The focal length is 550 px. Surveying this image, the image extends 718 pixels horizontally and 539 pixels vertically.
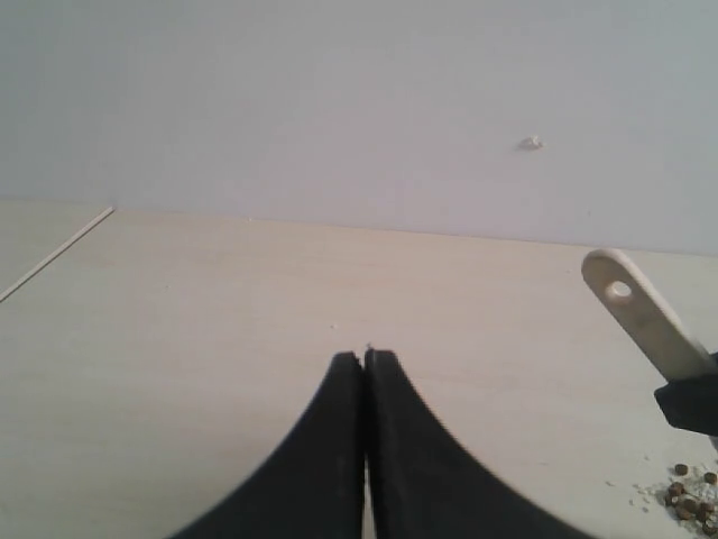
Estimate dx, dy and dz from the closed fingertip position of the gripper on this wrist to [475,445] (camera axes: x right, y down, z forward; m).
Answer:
(0.081, 0.109, 0.271)

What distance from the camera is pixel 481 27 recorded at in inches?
22.46

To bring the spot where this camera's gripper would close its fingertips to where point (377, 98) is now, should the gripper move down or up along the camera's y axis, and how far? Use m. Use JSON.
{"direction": "up", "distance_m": 0.195}

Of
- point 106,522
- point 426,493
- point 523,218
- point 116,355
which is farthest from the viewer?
point 523,218

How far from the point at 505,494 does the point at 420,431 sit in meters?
0.018

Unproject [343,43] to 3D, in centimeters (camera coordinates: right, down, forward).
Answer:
(-1.4, -21.4, 58.9)

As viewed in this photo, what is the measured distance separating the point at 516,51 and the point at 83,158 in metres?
0.525

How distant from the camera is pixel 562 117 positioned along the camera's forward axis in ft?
2.009

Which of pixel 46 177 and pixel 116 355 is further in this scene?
pixel 46 177

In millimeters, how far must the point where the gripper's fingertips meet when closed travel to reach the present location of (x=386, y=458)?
43

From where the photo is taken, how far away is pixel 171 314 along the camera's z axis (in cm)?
51.9

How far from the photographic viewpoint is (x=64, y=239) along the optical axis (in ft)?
2.105

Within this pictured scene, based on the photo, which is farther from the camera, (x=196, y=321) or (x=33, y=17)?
(x=33, y=17)

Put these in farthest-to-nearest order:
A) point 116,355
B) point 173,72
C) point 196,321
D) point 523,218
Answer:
point 523,218
point 173,72
point 196,321
point 116,355

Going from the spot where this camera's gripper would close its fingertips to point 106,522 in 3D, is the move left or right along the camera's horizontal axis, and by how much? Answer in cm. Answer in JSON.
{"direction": "left", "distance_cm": 14.8}

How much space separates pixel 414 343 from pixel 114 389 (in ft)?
0.811

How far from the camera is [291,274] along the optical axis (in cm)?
59.5

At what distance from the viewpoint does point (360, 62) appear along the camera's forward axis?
1.964 ft

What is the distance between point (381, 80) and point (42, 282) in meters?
0.410

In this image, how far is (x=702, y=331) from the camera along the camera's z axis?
532 mm

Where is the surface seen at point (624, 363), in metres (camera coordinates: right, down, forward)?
(0.231, 0.103, 0.482)

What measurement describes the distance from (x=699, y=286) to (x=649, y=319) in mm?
515

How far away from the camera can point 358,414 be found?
9.1 centimetres

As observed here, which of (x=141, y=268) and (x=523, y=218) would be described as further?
(x=523, y=218)

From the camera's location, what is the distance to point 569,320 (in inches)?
21.19

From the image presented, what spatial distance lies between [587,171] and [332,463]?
638 mm

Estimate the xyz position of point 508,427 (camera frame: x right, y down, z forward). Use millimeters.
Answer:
(111, 134, 408)
